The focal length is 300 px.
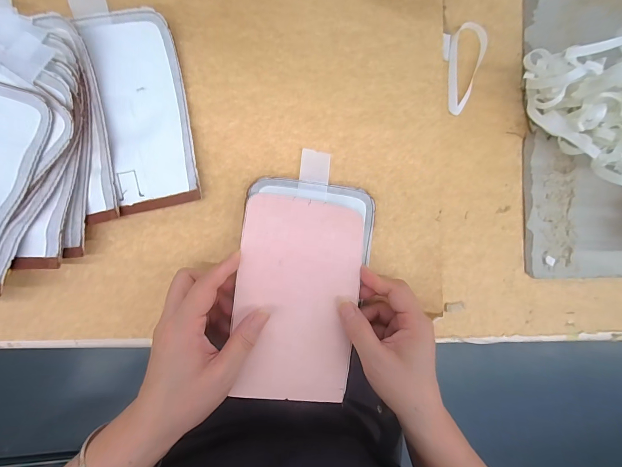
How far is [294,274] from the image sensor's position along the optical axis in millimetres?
279

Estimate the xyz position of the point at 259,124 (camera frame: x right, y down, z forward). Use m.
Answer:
(-0.053, -0.111, 0.309)

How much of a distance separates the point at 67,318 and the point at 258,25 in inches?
13.29

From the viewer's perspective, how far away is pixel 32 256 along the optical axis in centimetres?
24.8

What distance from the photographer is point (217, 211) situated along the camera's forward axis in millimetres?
301

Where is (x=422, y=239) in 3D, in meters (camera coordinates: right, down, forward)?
(0.122, 0.006, 0.330)

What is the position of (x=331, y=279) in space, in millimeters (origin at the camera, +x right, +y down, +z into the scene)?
(19, 43, 284)

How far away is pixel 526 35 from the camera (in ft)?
1.181

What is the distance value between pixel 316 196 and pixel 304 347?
0.480ft

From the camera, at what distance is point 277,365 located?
0.863ft

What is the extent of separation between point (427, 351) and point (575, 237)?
0.861 ft

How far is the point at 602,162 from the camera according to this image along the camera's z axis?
330 mm

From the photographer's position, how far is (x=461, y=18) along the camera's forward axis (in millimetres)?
348

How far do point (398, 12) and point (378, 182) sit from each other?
0.621 ft

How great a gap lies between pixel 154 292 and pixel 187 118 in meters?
0.170

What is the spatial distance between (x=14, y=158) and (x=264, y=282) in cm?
22.6

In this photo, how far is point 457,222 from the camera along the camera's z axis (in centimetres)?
34.3

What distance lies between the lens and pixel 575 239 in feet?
1.198

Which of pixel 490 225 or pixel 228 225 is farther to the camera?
pixel 490 225

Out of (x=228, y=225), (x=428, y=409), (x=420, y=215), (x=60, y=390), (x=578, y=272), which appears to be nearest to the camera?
(x=428, y=409)

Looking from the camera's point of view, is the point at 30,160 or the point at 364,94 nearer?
the point at 30,160

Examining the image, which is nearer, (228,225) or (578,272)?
(228,225)

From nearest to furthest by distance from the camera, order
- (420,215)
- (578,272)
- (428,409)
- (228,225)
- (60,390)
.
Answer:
1. (428,409)
2. (228,225)
3. (420,215)
4. (578,272)
5. (60,390)
